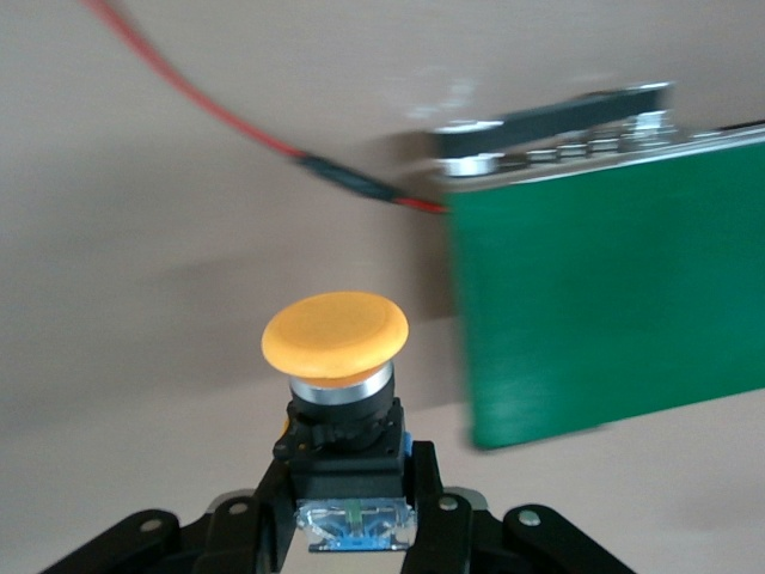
Width of the yellow-orange-capped button please. Use centimeters. Format: JSON
Answer:
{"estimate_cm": 3.9}
What depth does the camera see the yellow-orange-capped button at? Use centimeters. Format: JSON
Answer:
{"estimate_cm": 12.3}
